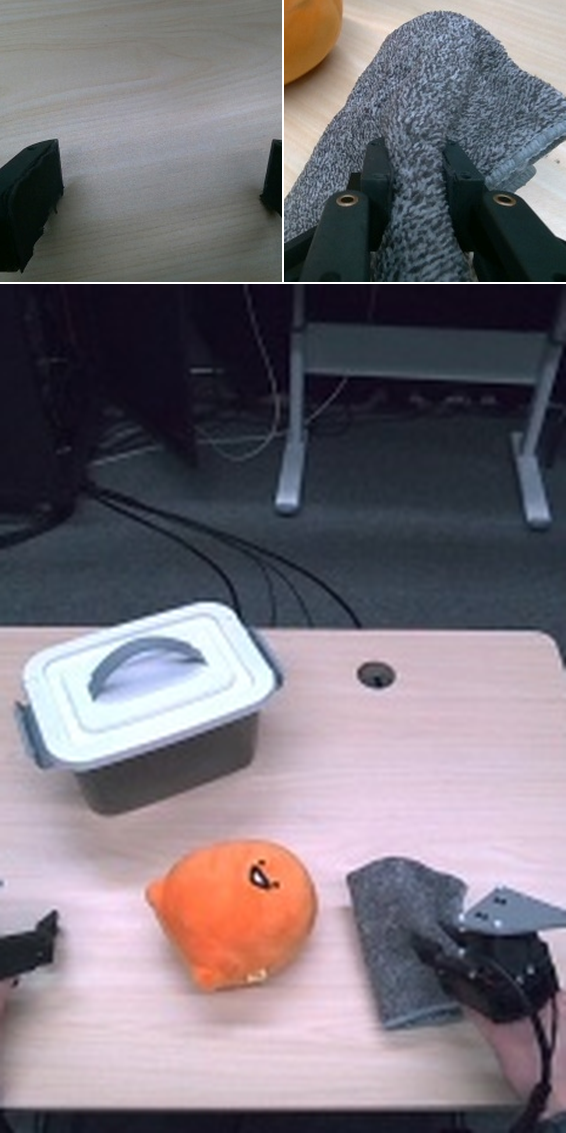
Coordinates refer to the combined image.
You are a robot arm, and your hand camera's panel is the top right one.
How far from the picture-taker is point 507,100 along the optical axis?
11.8cm

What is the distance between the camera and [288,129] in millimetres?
172

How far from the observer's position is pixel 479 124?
0.365 feet

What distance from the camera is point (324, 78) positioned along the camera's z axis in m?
0.200

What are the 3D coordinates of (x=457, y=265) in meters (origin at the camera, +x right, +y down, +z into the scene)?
(0.008, 0.033, 0.071)

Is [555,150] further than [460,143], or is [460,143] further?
[555,150]

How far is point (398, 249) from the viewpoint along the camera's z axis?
0.237 ft

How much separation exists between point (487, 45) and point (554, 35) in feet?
0.506

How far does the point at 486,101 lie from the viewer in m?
0.119

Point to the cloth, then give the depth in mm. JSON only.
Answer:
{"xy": [459, 105], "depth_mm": 107}

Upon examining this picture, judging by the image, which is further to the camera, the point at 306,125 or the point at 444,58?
the point at 306,125

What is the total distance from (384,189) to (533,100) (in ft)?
0.245

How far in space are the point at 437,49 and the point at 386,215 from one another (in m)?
0.071

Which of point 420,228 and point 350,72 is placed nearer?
point 420,228

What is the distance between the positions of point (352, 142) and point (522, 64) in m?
0.166

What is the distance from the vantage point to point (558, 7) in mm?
271

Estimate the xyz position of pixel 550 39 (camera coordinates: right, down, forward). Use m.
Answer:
(0.107, -0.088, 0.244)

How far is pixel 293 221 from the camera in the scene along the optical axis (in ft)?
0.322
